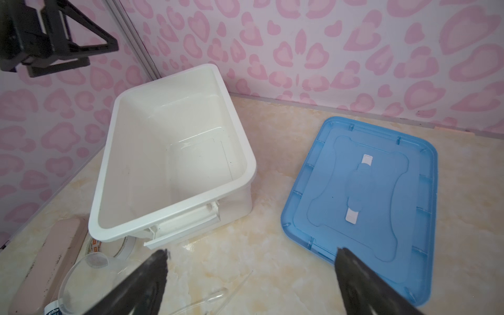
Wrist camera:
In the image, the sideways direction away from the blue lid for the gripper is left.
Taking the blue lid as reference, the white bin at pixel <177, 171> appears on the left side in the photo.
